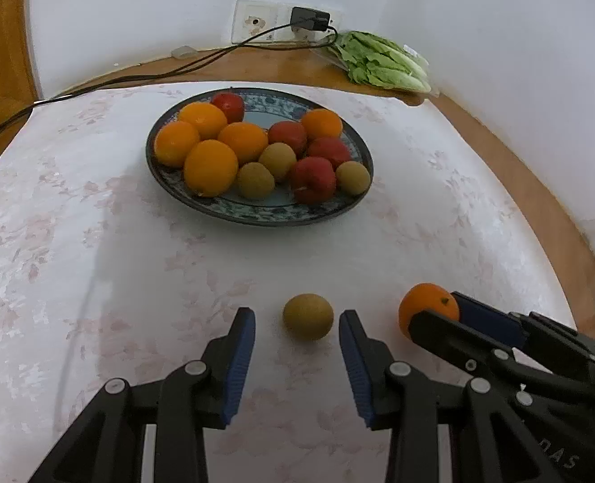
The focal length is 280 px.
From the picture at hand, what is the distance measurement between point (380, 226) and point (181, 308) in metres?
0.145

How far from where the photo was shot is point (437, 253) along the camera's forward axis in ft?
0.635

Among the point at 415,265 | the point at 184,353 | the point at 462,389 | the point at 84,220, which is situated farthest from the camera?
the point at 415,265

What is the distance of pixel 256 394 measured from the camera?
0.374 feet

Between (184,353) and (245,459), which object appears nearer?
(245,459)

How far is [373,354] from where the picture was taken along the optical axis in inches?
3.36

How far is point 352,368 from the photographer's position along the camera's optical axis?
0.092 m

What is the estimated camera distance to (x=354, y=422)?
4.50 inches

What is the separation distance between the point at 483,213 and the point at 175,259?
0.280m

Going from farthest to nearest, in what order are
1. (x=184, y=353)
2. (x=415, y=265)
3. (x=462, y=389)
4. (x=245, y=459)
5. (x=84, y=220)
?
1. (x=415, y=265)
2. (x=84, y=220)
3. (x=184, y=353)
4. (x=245, y=459)
5. (x=462, y=389)

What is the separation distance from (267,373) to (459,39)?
71.6 centimetres

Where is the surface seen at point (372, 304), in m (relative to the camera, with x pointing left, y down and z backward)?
(-0.045, 0.037, -0.156)

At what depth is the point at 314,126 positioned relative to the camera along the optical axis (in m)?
0.200

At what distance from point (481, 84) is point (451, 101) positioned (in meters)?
0.093

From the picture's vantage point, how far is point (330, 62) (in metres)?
0.421

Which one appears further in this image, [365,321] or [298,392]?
[365,321]

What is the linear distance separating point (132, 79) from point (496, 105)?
2.270 feet

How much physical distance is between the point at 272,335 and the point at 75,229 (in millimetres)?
144

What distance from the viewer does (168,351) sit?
0.379 feet

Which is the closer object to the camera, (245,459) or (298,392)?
(245,459)

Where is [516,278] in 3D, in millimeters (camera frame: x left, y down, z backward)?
(-208, 34, -198)

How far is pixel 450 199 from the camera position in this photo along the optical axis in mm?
238

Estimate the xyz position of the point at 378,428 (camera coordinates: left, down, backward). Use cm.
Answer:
(-2.4, 5.4, -6.4)
